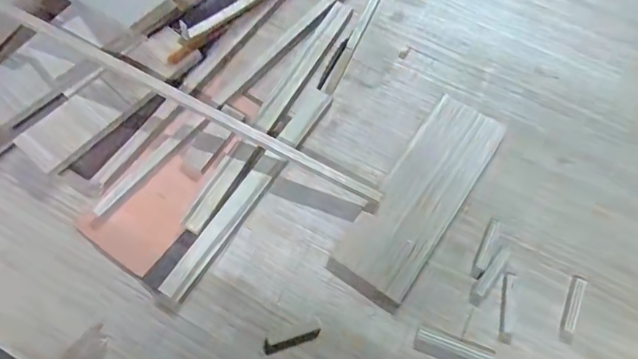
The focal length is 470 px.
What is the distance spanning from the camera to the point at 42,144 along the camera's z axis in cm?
64.0

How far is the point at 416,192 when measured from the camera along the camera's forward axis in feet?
2.019

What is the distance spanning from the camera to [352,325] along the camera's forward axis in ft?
1.852

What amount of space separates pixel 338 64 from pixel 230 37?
0.167 m

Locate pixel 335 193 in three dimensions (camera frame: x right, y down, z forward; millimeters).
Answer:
(21, 19, 618)

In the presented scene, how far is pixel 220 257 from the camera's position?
59.3 centimetres

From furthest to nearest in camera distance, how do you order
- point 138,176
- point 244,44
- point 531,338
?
point 244,44, point 138,176, point 531,338

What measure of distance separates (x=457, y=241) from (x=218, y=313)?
31.0cm

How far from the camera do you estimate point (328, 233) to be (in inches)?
23.78

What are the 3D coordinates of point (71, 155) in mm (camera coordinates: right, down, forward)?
(-328, -31, 629)

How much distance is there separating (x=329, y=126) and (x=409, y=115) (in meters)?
0.119

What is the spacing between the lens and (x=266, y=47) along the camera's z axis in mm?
696

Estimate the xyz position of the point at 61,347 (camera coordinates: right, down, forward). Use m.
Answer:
(-0.295, 0.193, 0.544)

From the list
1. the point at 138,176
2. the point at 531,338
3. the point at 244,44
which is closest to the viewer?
the point at 531,338

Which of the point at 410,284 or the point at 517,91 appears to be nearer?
the point at 410,284

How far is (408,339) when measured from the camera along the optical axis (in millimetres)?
558

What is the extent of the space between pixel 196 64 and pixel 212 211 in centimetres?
22.9

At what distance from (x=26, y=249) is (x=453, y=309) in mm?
547

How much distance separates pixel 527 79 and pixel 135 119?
0.564m

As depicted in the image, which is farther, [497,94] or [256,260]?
[497,94]

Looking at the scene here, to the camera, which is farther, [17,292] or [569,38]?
[569,38]

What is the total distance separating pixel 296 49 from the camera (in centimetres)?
69.8

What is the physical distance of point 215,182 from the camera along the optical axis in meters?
0.615
